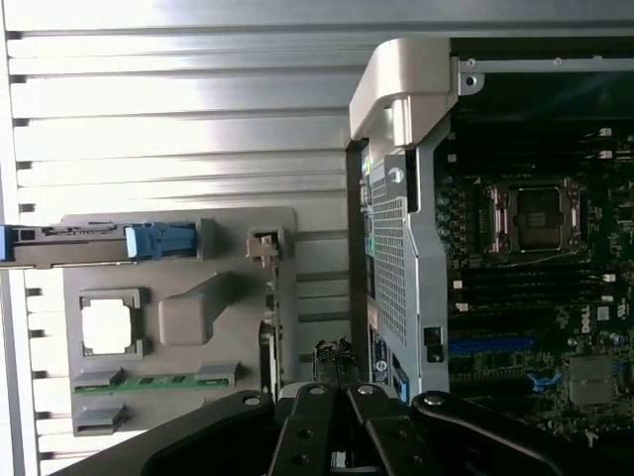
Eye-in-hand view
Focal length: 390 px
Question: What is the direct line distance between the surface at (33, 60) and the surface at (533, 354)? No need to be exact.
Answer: 22 in

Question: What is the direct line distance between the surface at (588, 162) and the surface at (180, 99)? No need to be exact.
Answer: 15 in

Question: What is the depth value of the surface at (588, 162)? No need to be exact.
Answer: 14 in

